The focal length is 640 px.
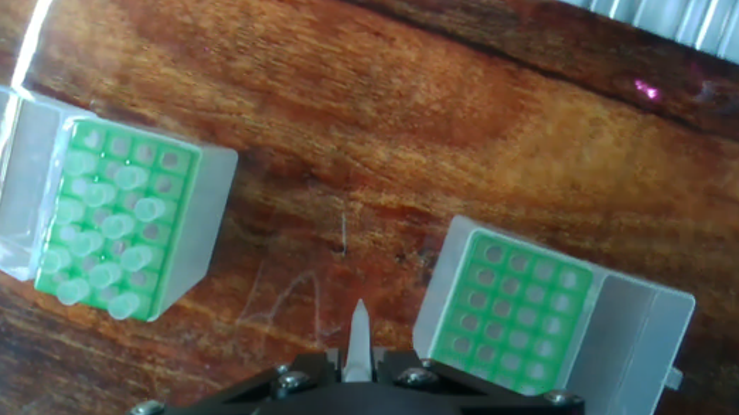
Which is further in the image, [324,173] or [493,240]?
[324,173]

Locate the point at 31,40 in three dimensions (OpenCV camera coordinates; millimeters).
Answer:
(-293, -145, 552)

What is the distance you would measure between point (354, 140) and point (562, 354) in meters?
0.246

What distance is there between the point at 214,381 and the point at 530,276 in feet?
1.012

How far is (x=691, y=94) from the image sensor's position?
556 mm

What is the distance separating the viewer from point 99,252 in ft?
1.407

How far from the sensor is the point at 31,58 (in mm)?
554

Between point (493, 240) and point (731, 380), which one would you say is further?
point (731, 380)

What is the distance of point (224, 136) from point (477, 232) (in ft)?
0.815

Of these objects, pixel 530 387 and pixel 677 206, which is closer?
pixel 530 387

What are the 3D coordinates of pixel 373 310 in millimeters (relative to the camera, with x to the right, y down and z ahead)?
(3, 92, 576)

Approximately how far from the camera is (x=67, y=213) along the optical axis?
42.5cm

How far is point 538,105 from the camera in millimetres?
556

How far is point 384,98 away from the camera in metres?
0.556

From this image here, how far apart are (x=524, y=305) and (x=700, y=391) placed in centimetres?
25.6

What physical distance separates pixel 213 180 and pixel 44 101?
0.600 feet

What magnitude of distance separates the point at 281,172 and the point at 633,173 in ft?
1.016

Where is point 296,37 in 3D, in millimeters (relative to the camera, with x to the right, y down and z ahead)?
(-63, -148, 551)

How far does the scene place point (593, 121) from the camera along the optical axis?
558 millimetres

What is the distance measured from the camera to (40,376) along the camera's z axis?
1.914ft

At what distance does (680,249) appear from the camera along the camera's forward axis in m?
0.569
